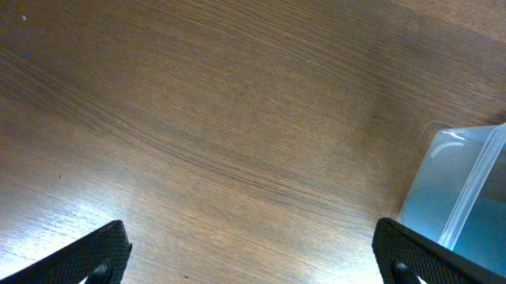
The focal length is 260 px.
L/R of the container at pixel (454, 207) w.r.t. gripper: Right
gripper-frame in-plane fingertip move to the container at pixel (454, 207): Right by 16.5 centimetres and down by 6.7 centimetres
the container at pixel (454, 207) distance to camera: 20.8 centimetres
